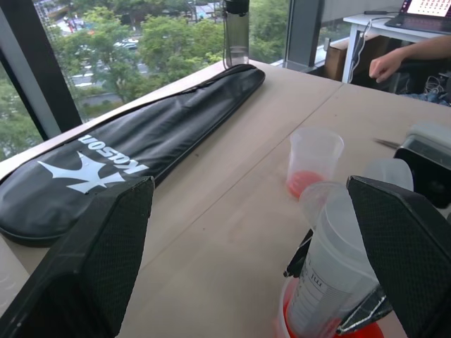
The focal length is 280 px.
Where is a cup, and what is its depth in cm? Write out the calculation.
Position in the image: (317, 160)
Opposite edges: (289, 161), (336, 166)
Span in pixels = sqrt((336 - 289)**2 + (166 - 161)**2) = 47 px
Real span ~ 6.4 cm
Depth = focal length * real span / span in pixels = 280 * 6.4 / 47 = 38.1 cm
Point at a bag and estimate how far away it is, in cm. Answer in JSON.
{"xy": [146, 140], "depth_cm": 47.6}
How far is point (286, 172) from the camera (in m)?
0.457
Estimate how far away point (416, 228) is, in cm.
6.7
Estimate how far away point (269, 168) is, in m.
0.465
